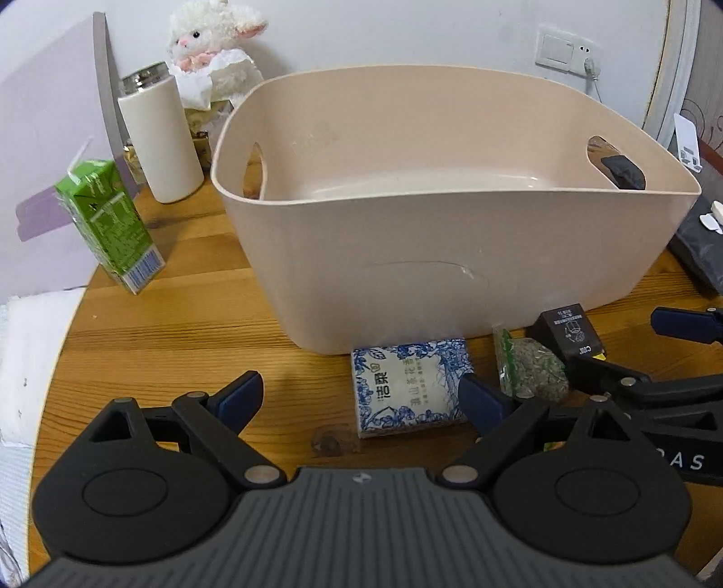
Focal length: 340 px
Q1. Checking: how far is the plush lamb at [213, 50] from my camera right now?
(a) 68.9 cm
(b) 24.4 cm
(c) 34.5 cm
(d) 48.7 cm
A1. (c) 34.5 cm

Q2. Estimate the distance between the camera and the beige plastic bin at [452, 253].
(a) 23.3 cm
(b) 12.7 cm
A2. (b) 12.7 cm

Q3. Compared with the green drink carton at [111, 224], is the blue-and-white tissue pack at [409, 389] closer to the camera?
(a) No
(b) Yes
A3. (b) Yes

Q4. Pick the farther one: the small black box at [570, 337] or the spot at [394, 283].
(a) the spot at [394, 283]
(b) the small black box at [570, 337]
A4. (b) the small black box at [570, 337]

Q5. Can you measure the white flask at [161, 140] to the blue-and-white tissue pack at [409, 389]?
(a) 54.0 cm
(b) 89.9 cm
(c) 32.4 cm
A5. (c) 32.4 cm

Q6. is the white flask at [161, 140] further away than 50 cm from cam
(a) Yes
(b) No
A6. (b) No

